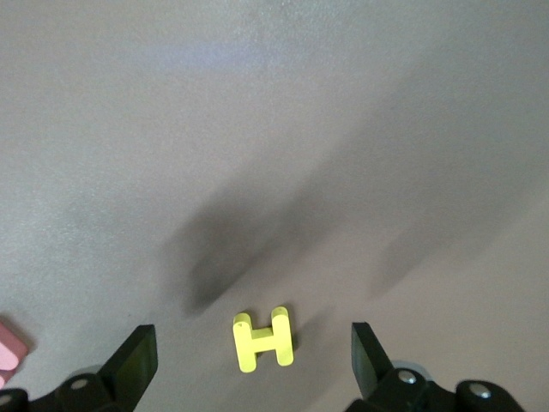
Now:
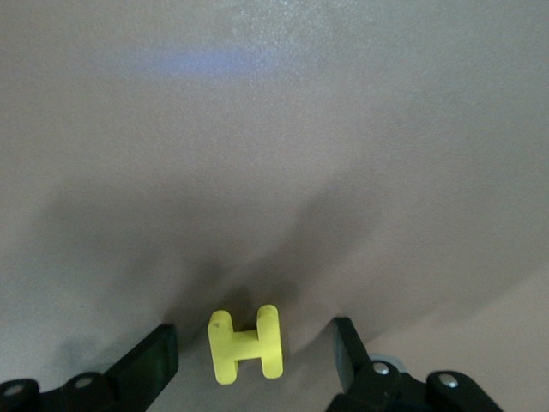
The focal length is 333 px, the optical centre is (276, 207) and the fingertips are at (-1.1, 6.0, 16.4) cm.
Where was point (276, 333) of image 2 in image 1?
[287, 329]
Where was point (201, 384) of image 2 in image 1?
[226, 373]
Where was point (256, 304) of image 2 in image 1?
[270, 305]
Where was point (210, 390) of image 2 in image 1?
[234, 378]
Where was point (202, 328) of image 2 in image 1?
[226, 327]
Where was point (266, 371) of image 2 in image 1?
[280, 360]
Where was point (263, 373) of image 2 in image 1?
[278, 362]
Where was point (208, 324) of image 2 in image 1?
[233, 324]
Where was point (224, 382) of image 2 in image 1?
[246, 370]
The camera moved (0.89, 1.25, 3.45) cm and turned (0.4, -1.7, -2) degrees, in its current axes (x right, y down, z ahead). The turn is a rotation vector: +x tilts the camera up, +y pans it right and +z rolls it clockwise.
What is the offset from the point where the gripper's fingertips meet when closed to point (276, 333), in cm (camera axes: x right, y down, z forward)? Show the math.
Match in image 1: (287, 329)
Lens distortion: small
Corrected for the turn = (287, 329) rotated by (-0.4, 1.7, 2) degrees = (293, 332)
Shift in x = 293 - 276 = 17 px
Pixels from centre = 293 - 276 = 17 px
Depth = (focal length × move right - pixels from centre × move ahead) / shift = (333 × 0.89 - 17 × 3.45) / 17 = (296.37 - 58.65) / 17 = 237.72 / 17 = 14.0 cm
Right of the camera = (x - centre x) × depth / focal length = (276 - 276) × 14.0 / 333 = 0.0 cm
Down from the camera = (y - centre y) × depth / focal length = (333 - 207) × 14.0 / 333 = 5.3 cm
Offset = (right, down, depth) - fingertips = (0.0, 5.3, 14.0) - (-1.1, 6.0, 16.4) = (1.1, -0.7, -2.4) cm
Between the fingers? yes
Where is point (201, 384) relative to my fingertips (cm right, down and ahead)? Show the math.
Match in image 1: (226, 373)
Lens distortion: small
Corrected for the turn = (226, 373) rotated by (-0.4, 1.7, 2) degrees = (230, 374)
Shift in x = 230 - 201 = 29 px
Pixels from centre = 230 - 276 = -46 px
Depth = (focal length × move right - pixels from centre × move ahead) / shift = (333 × 0.89 - (-46) × 3.45) / 29 = (296.37 - (-158.7)) / 29 = 455.07 / 29 = 15.7 cm
Right of the camera = (x - centre x) × depth / focal length = (201 - 276) × 15.7 / 333 = -3.5 cm
Down from the camera = (y - centre y) × depth / focal length = (384 - 207) × 15.7 / 333 = 8.3 cm
Offset = (right, down, depth) - fingertips = (-3.5, 8.3, 15.7) - (-1.1, 6.0, 16.4) = (-2.4, 2.3, -0.7) cm
Between the fingers? no
